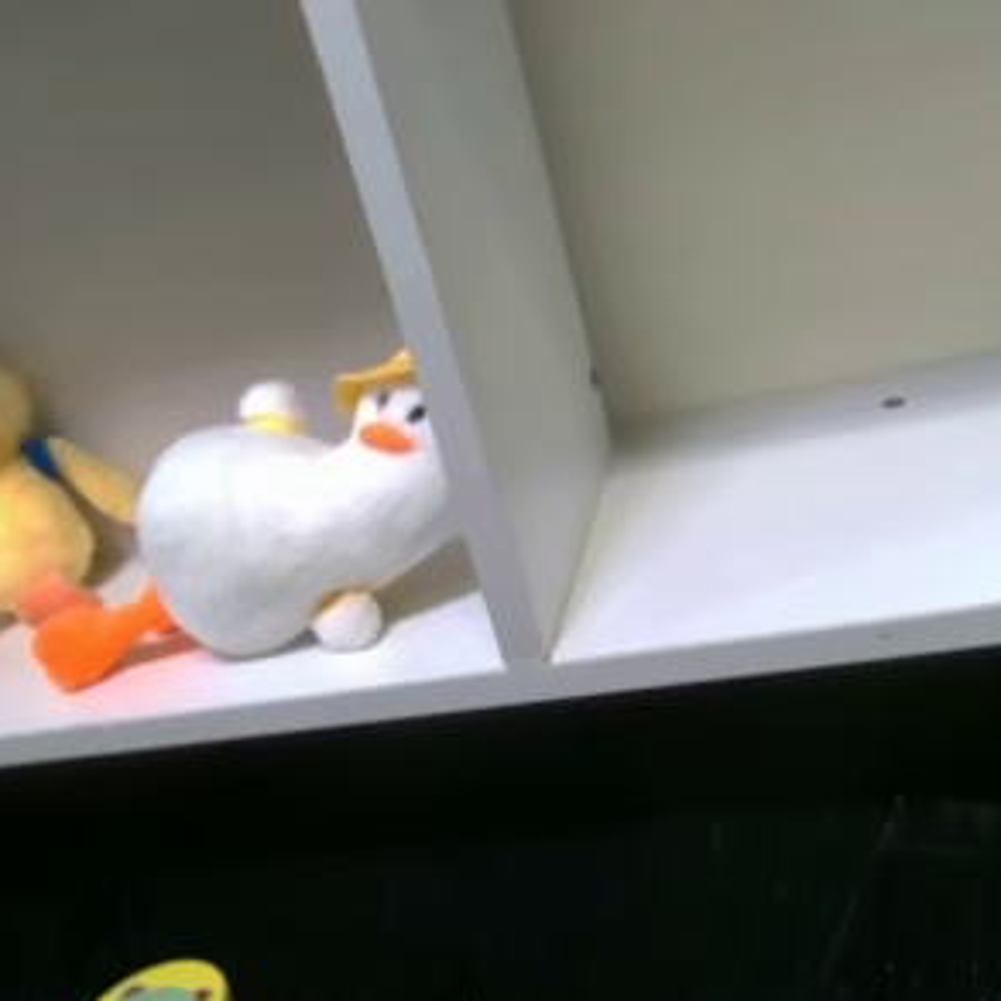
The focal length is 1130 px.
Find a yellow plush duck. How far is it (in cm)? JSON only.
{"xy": [1, 526], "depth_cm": 46.0}
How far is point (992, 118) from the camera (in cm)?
40.4
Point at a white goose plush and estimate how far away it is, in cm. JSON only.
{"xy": [293, 519], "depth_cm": 35.0}
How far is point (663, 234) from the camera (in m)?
0.444
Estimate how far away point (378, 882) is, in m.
0.400
